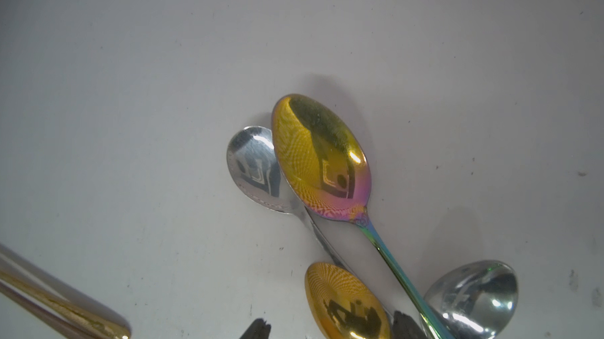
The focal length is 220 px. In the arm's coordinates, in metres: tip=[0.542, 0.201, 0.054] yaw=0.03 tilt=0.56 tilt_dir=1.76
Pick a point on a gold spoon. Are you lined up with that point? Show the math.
Gold spoon: at (348, 312)
Spot straight below the gripper: (325, 307)
Error right in the picture: about 0.012 m
Error up in the picture: about -0.001 m
Picture right, in the arm's axes = (cos(yaw), sin(yaw)) = (cos(0.03), sin(0.03)) = (1.000, 0.030)
Picture up, in the arm's axes = (-sin(yaw), cos(yaw)) = (-0.030, 1.000)
Move = error right * picture right + error up * picture up = 0.012 * (1.000, 0.030) + (-0.001) * (-0.030, 1.000) = (0.012, -0.001) m
Goal = tip + move = (0.542, 0.201) + (0.012, -0.001) = (0.554, 0.200) m
Length of the move = sqrt(0.012^2 + (-0.001)^2) = 0.012 m
Lined up (within 0.02 m)? 0.012 < 0.02, so yes
